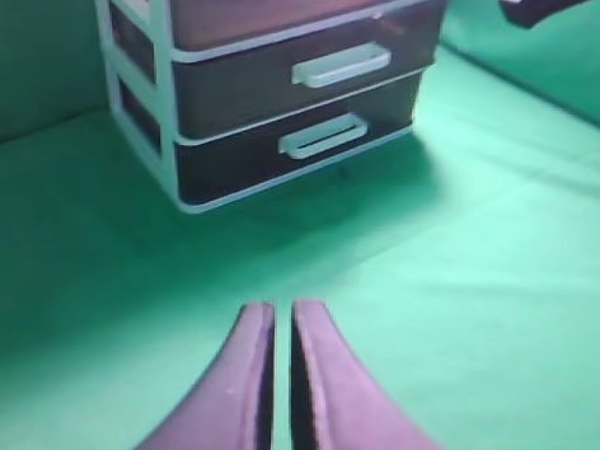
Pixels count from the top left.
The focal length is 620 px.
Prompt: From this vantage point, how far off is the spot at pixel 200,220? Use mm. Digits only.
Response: 678

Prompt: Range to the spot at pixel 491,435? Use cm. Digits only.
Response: 52.2

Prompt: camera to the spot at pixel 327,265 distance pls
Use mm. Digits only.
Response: 643

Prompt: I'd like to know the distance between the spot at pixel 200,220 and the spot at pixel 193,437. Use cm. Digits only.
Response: 60.5

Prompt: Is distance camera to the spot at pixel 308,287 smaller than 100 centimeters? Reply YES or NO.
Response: YES

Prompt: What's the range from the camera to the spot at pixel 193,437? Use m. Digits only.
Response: 0.082

